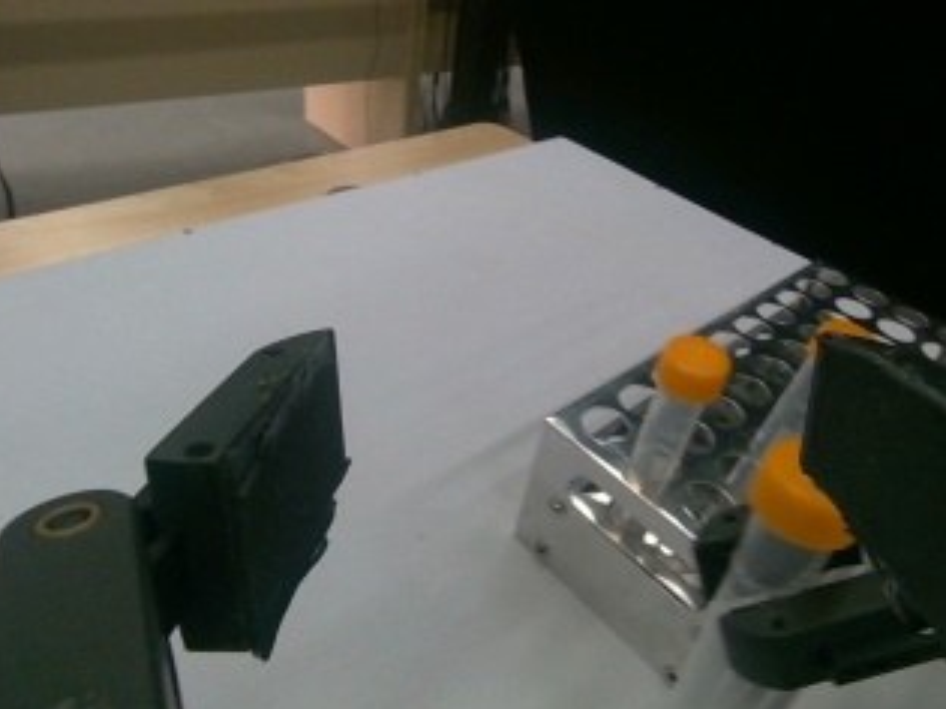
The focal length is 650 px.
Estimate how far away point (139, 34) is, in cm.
133.0
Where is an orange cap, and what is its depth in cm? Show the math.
Position in the image: (797, 512)
Opposite edges: (766, 455), (816, 547)
Size in the image = sqrt((816 - 766)^2 + (547 - 455)^2) = 105 px
Physical size ≈ 1.9 cm
Distance = focal length * physical size / size in the image = 650 * 1.9 / 105 = 11.8 cm
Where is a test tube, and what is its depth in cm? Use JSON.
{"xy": [695, 365], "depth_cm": 19.7}
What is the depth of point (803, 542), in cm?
12.5
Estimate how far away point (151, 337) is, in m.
0.352
